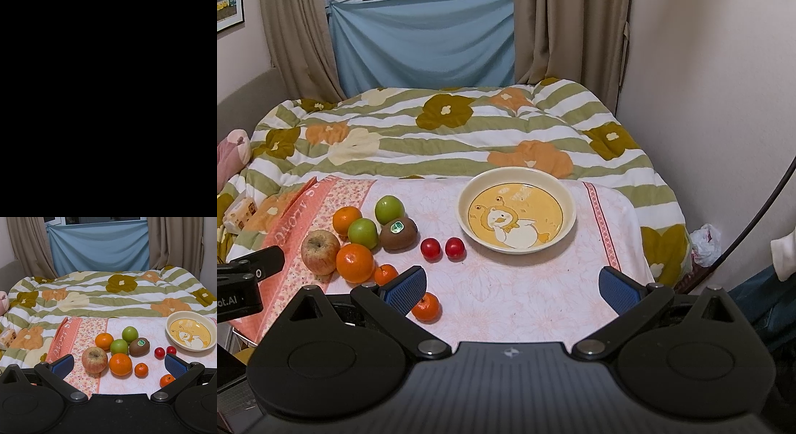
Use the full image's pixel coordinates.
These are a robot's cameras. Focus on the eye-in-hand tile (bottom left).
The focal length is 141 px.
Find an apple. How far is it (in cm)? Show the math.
Location: (94, 359)
Endpoints: (81, 360), (107, 360)
Size in the image = 107 - 81 = 26 px
Real size: about 6.8 cm
Distance = focal length * real size / size in the image = 141 * 6.8 / 26 = 36.9 cm
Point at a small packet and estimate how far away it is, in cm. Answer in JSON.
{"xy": [5, 337], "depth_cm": 63.3}
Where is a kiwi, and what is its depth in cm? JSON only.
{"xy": [139, 346], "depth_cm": 39.7}
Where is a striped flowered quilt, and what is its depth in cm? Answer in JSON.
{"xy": [102, 294], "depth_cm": 105.0}
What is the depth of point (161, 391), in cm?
6.5
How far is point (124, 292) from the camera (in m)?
1.031
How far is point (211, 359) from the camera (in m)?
0.367
